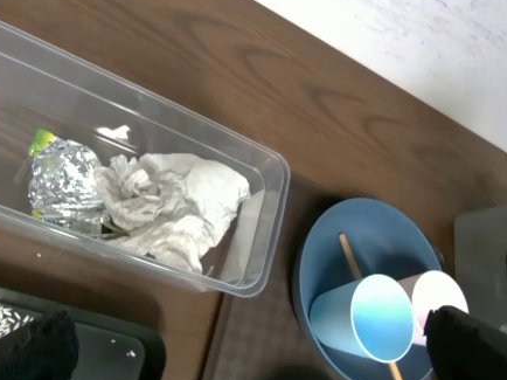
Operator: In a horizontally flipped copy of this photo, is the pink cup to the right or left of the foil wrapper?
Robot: Left.
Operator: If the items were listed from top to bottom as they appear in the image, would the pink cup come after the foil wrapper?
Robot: Yes.
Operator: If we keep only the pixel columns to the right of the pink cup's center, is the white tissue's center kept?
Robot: No.
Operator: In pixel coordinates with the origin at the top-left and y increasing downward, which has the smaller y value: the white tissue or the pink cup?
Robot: The white tissue.
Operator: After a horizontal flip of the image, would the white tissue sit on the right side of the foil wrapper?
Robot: No.
